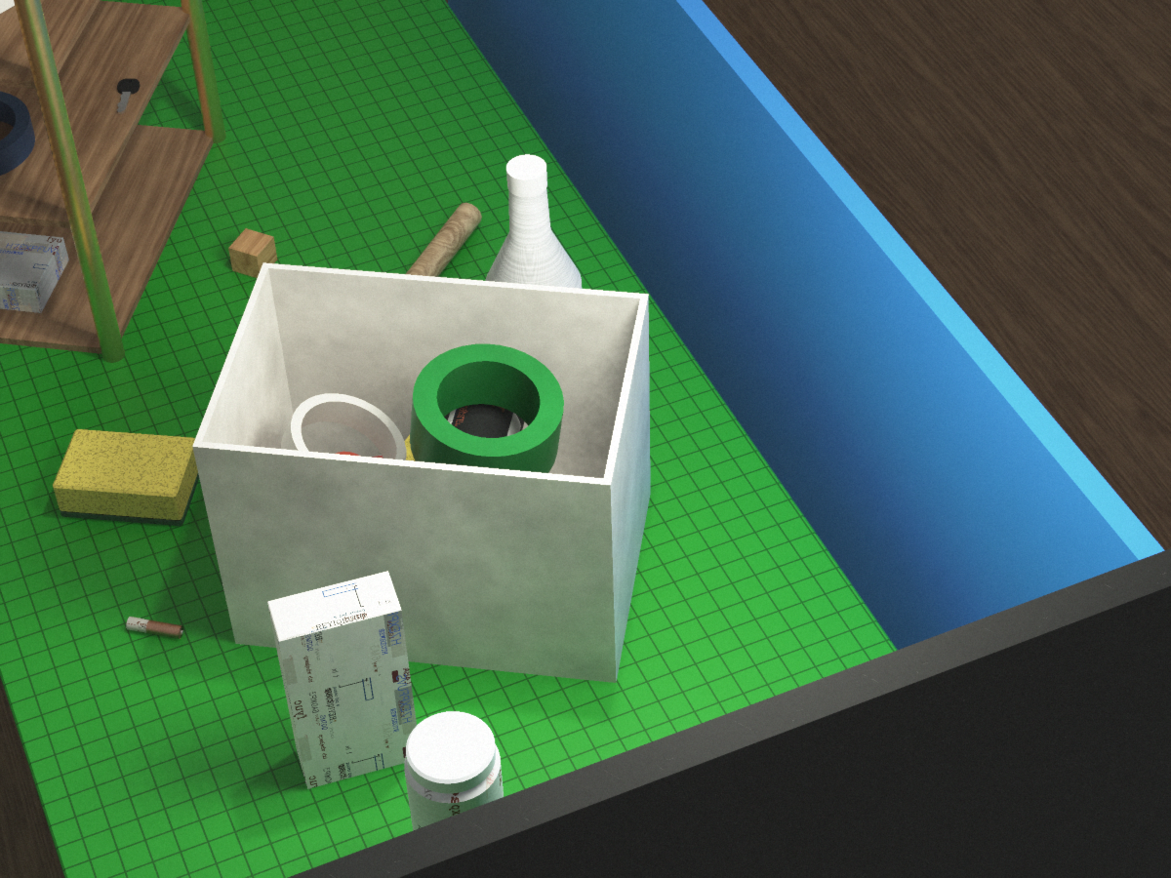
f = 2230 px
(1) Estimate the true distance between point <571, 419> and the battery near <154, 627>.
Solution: Around 37 cm
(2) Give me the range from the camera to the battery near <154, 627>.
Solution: Around 174 cm
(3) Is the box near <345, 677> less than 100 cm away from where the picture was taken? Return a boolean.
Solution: False
